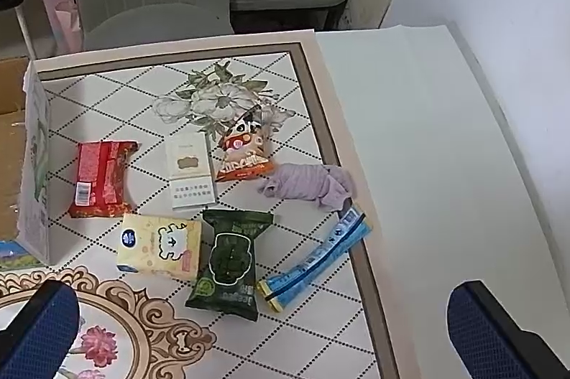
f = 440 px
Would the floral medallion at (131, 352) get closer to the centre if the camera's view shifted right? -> No
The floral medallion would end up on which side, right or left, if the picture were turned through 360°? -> Left
